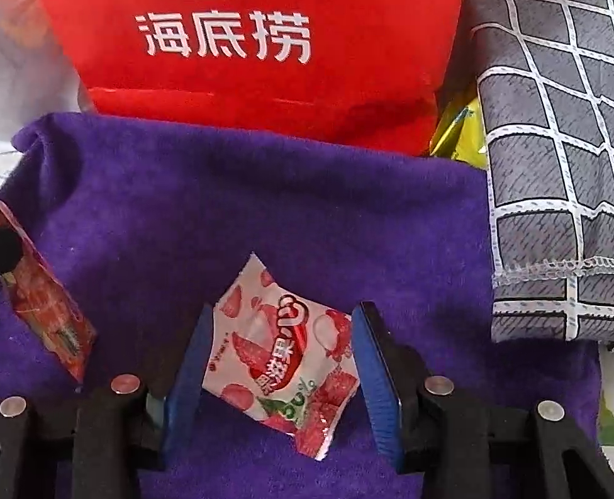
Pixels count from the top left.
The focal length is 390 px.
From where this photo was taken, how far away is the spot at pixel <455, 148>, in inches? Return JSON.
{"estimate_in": 7.9}
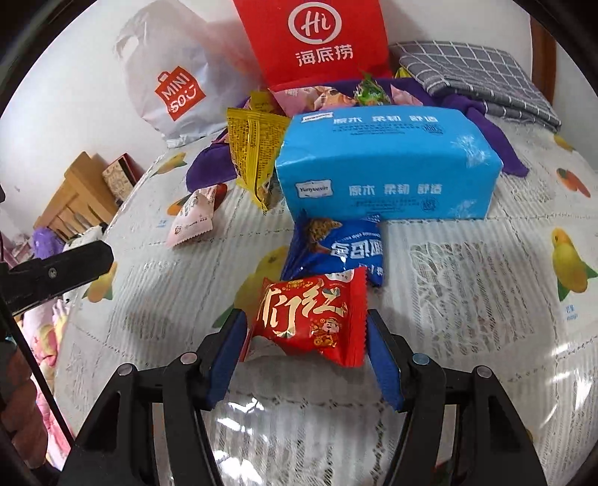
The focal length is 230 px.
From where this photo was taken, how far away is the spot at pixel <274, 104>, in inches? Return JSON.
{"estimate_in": 7.7}
